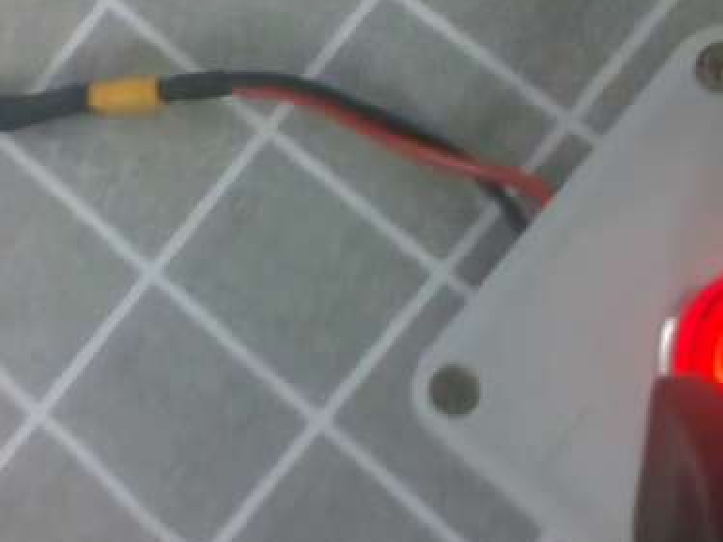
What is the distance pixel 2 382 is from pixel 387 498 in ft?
0.29

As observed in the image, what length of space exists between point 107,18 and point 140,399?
8.6cm

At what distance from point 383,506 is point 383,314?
3.9cm

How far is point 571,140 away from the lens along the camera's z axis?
239mm

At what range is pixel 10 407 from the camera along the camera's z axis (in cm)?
25.5

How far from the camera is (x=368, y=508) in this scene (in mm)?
239

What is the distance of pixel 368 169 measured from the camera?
0.806 ft

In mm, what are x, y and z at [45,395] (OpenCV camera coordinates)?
(-69, 28, 254)

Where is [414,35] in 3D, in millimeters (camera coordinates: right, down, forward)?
(11, -50, 247)

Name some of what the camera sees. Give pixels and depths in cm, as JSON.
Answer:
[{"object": "grey box lid", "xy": [575, 347], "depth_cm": 20.1}]

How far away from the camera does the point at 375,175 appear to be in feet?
0.81

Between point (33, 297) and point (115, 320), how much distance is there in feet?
0.07

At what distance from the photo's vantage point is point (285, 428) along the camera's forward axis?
9.59 inches

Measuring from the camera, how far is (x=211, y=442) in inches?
9.69

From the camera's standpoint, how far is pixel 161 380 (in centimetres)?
24.9
